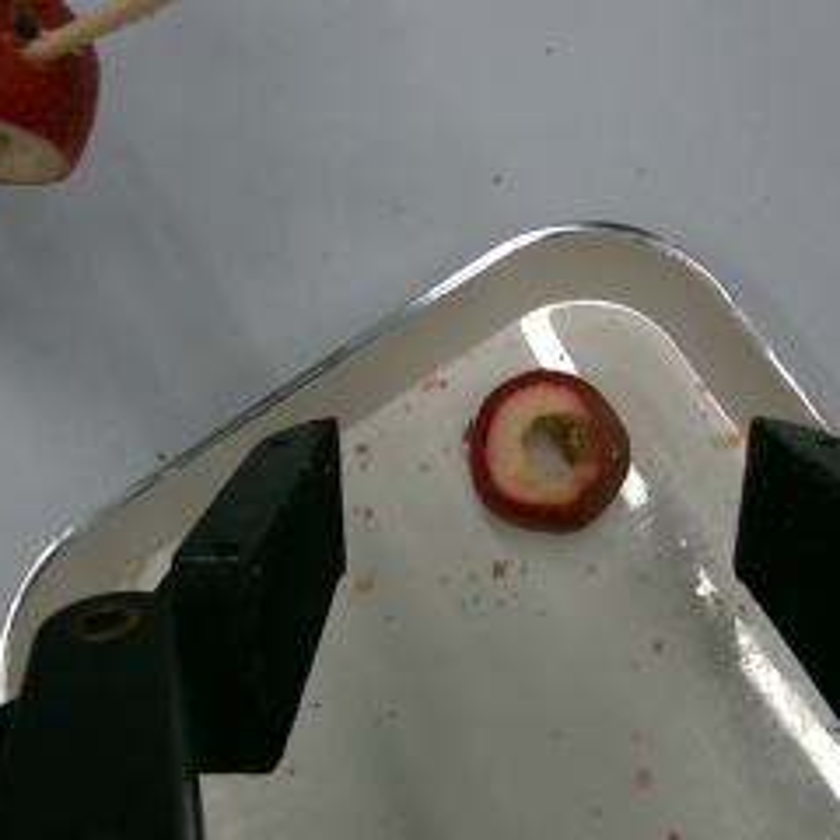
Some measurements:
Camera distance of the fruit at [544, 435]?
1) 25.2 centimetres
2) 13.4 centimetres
2) 13.4 centimetres

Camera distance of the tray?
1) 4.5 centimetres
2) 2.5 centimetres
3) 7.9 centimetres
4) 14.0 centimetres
4) 14.0 centimetres

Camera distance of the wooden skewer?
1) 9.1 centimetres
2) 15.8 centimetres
1) 9.1 centimetres

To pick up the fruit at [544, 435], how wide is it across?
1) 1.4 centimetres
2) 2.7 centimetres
2) 2.7 centimetres

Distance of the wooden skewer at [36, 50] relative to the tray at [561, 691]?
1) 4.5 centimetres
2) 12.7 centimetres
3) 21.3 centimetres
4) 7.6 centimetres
2) 12.7 centimetres

